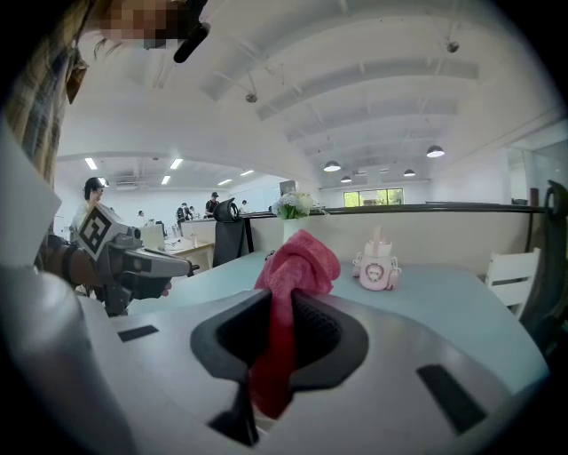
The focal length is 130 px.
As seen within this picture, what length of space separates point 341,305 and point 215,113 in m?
3.733

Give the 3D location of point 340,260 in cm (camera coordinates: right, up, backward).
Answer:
(28.4, -18.7, -62.6)

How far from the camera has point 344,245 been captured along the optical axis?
61.8 cm

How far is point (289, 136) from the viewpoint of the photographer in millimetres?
4131

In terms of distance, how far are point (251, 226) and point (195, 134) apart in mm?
2717

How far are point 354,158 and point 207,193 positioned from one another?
657.3 cm

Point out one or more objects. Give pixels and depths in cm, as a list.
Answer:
- fabric (297, 262): 11.0 cm

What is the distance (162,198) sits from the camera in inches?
162.53

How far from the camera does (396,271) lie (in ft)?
1.051

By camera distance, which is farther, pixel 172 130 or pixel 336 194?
pixel 336 194

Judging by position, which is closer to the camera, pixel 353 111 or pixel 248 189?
pixel 353 111

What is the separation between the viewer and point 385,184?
4.646m

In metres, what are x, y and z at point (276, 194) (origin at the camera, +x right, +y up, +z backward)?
(-0.302, 1.237, -5.544)

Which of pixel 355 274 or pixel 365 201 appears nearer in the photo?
pixel 355 274

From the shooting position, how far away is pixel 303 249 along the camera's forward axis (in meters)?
0.113

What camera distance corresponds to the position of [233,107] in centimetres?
257.9

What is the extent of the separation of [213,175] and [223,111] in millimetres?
3507

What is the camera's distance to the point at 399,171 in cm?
421.5
